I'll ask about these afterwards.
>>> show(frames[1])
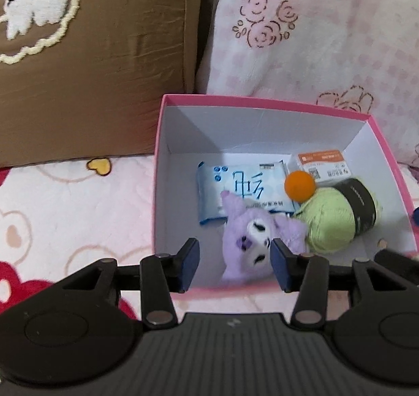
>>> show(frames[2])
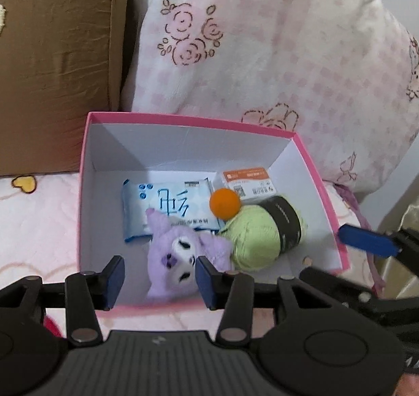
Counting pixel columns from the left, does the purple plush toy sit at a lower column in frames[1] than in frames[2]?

no

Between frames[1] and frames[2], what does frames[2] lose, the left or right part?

left

